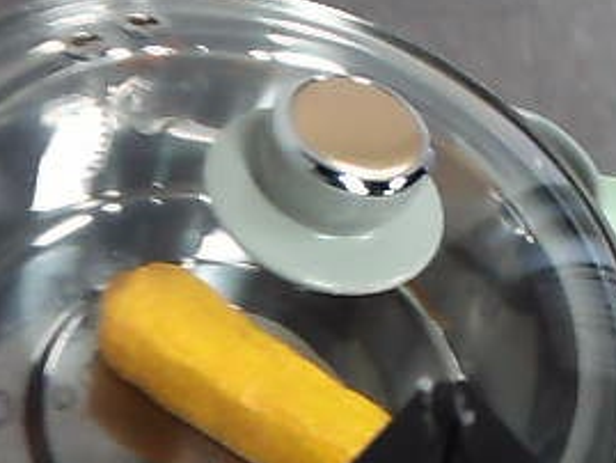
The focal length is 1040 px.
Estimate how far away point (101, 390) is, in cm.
34.8
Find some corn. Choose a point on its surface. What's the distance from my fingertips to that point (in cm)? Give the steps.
Where the fingertips would meet: pixel (444, 417), depth ≈ 13.3 cm
Corn: pixel (243, 379), depth ≈ 33.9 cm
Forward = object depth - fingertip depth = 33.9 - 13.3 = 20.6 cm
Right of the fingertips ≈ -6.6 cm
Down from the fingertips ≈ 2.9 cm
Distance = sqrt(forward^2 + right^2 + down^2) = sqrt(20.6^2 + (-6.6)^2 + 2.9^2) = 21.8 cm
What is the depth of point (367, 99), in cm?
29.1
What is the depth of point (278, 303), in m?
0.389
